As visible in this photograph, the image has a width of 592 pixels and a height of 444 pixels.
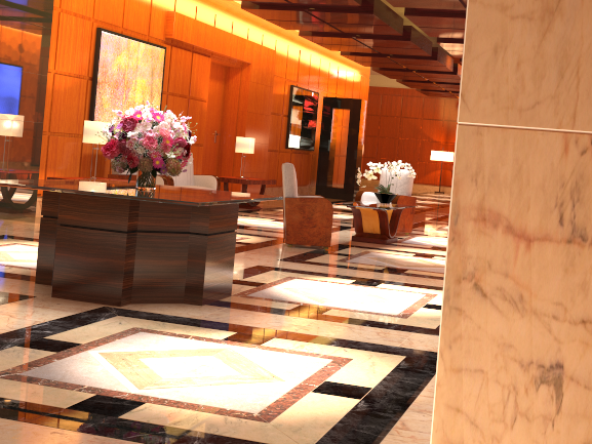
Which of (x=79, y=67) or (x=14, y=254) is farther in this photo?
(x=79, y=67)

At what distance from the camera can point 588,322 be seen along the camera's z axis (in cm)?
143

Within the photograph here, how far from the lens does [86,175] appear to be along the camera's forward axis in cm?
1286

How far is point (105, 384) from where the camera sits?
4.24 m

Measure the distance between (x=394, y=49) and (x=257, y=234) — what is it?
24.3 feet

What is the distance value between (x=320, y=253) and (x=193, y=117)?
645cm

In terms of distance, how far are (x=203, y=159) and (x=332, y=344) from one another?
1222cm

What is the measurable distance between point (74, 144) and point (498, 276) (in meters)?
11.5

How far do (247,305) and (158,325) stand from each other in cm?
105

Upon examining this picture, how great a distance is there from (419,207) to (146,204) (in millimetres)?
15809

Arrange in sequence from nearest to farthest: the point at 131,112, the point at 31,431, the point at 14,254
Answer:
the point at 31,431, the point at 131,112, the point at 14,254

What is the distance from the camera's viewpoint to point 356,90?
1017 inches

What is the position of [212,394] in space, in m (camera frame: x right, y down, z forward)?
(-0.37, 0.77, 4.19)

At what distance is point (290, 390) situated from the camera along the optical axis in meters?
4.35

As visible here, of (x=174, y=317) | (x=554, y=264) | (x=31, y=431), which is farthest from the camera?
(x=174, y=317)

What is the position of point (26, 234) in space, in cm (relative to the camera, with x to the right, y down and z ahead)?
(-283, 12, 983)

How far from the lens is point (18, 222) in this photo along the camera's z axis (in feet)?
36.2

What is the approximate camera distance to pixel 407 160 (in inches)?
1317

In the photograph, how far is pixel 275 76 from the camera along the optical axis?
1952cm

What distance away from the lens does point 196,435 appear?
3604 mm

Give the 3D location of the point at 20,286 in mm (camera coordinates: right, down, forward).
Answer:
(-1939, 447, 6617)

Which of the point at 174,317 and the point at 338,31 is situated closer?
the point at 174,317

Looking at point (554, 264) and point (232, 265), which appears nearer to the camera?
point (554, 264)
